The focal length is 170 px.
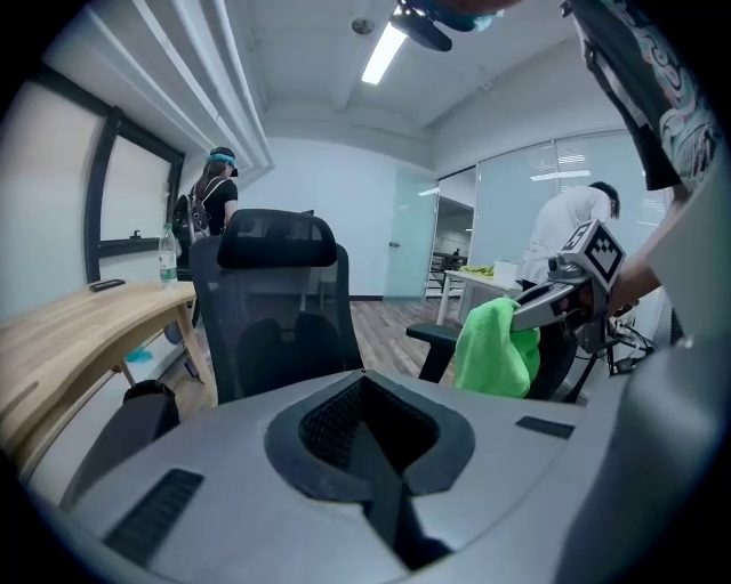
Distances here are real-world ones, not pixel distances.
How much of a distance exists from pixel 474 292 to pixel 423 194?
2.03m

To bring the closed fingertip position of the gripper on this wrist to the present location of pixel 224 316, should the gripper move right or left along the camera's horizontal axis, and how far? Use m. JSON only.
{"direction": "left", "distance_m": 0.380}

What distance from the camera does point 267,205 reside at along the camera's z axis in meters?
2.26

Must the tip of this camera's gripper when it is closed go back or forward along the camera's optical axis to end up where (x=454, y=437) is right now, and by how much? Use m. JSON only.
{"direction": "back", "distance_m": 0.069}

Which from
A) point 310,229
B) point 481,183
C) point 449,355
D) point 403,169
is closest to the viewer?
point 449,355

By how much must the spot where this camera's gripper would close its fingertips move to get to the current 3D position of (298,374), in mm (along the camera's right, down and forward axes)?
(-201, 202, 349)

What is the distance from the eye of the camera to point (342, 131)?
2.26 metres

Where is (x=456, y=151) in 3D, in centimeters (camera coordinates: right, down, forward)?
(159.6, -238.4, 230.9)

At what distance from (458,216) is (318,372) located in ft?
12.76

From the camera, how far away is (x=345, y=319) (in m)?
0.59

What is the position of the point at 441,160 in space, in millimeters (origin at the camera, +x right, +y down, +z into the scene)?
(1470, -2443, 2677)

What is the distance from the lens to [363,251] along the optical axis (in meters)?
2.85

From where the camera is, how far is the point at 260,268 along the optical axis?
0.49 meters

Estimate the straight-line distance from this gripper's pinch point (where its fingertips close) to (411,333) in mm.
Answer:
362

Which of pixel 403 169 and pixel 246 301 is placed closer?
pixel 246 301

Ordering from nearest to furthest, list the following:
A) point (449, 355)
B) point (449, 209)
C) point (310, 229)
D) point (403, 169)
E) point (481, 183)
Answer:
1. point (449, 355)
2. point (310, 229)
3. point (481, 183)
4. point (403, 169)
5. point (449, 209)

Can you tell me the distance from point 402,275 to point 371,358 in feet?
6.46

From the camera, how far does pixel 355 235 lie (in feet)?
9.02

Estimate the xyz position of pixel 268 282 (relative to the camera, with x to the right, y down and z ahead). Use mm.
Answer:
(-295, -18, 494)

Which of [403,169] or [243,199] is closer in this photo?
[243,199]

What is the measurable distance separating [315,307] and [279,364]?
20.9 centimetres

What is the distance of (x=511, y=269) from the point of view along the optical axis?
1.32 m

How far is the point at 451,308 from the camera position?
302.0 cm

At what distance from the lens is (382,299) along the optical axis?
124.10 inches

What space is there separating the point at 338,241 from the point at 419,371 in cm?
218.0

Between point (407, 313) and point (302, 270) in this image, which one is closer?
point (302, 270)

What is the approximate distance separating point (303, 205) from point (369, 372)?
2.82m
